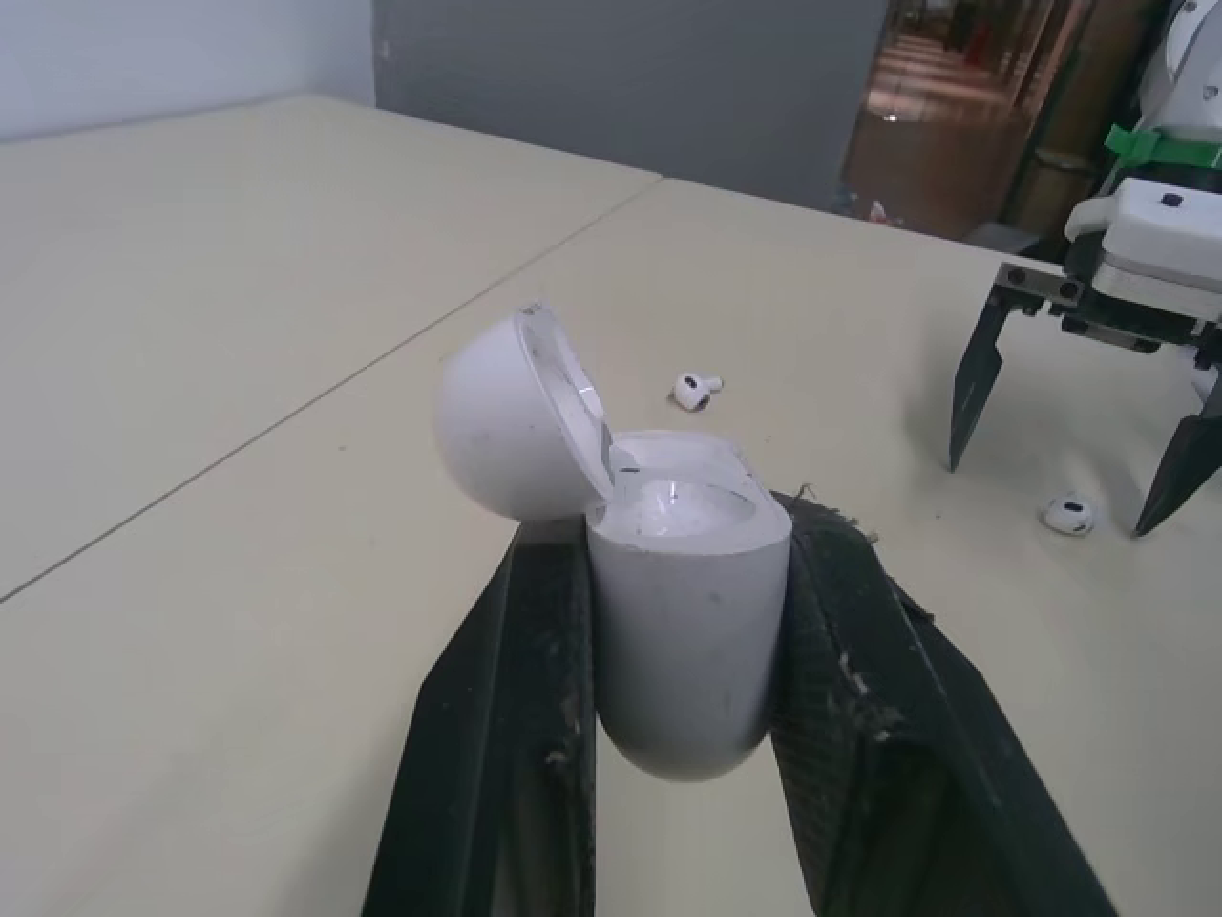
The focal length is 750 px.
The distance between the lens and the lid is 7.3 cm.
The lid has a width of 1.8 cm.
